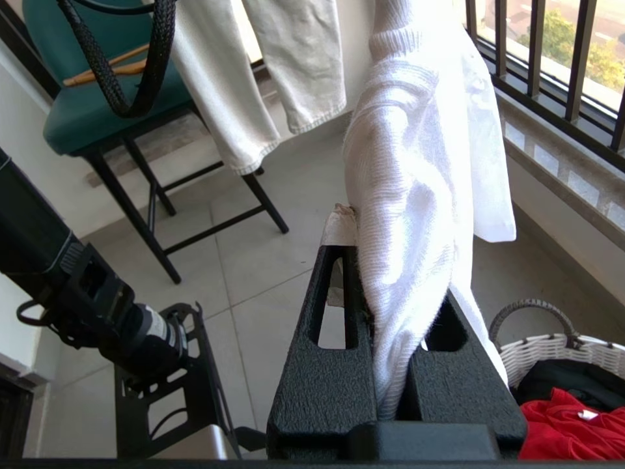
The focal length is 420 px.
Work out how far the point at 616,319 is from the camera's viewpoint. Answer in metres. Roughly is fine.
0.91 m
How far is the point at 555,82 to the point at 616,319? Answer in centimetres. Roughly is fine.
59 cm
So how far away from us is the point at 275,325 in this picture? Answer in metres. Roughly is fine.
1.24 m
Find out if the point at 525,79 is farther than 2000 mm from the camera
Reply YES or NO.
NO
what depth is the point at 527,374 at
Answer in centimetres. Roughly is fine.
64 cm
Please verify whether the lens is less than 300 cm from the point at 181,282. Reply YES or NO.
YES
